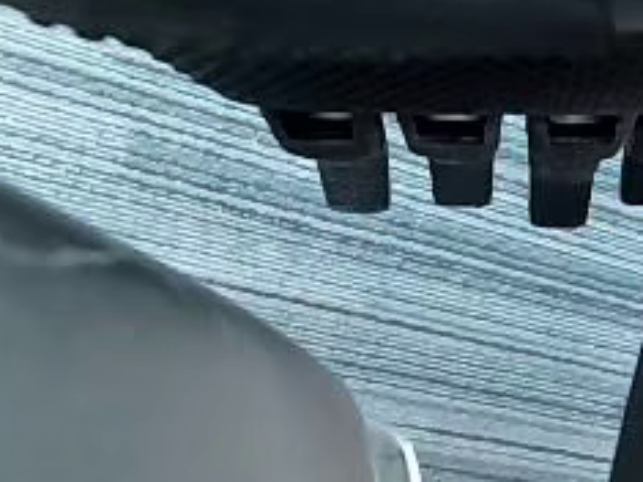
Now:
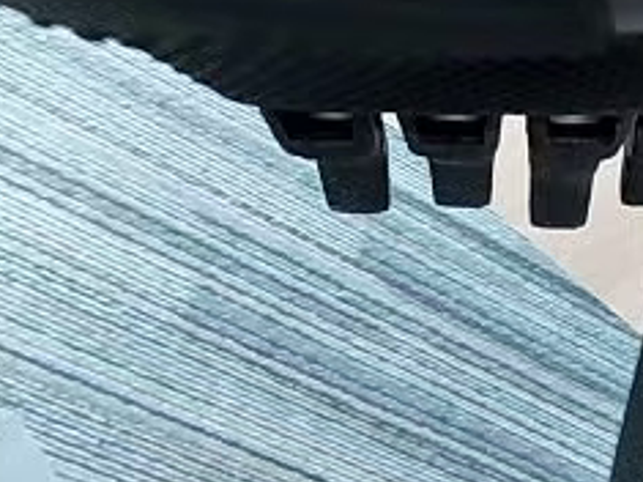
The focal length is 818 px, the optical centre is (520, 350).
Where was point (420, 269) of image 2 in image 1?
hidden
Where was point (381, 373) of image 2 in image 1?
hidden
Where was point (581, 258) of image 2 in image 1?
hidden
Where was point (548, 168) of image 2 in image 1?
on the gripper
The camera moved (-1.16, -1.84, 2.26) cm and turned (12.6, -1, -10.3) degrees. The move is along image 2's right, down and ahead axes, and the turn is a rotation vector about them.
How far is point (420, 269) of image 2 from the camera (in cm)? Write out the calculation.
Same point in image 1: hidden, so can't triangulate
Estimated depth ≈ 52.7 cm
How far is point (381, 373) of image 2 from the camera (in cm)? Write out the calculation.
Same point in image 1: hidden, so can't triangulate
Estimated depth ≈ 50.2 cm
